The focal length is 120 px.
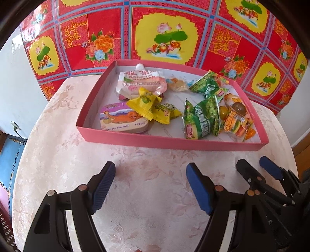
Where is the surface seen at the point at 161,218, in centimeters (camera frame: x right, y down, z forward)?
(1.2, 8.5, 9.4)

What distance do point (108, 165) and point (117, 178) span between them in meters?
0.02

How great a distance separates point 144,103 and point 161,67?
0.434 feet

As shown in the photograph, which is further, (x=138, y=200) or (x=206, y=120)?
(x=206, y=120)

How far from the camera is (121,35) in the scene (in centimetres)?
15.6

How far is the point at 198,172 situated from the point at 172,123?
0.267 feet

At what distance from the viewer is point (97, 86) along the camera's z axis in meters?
0.15

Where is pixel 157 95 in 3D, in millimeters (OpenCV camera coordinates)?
(9, -50, 154)

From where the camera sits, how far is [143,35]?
0.16 m

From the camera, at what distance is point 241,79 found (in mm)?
204

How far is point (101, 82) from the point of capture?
0.534 feet

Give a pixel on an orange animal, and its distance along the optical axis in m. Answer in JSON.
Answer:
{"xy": [124, 120], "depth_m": 0.134}

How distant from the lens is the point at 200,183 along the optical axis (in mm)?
79

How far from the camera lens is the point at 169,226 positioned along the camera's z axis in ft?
0.29

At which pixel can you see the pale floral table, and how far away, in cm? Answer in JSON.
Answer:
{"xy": [57, 155], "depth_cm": 11.7}

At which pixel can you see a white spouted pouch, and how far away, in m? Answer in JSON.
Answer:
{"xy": [141, 83], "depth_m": 0.151}

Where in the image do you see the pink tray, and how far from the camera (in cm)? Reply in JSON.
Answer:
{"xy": [170, 142], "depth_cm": 11.9}

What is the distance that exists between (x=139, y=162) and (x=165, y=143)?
1.36 inches

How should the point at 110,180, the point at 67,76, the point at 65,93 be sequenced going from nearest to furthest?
the point at 110,180
the point at 65,93
the point at 67,76

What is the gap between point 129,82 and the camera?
0.15 metres

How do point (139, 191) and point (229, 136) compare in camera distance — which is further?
point (229, 136)
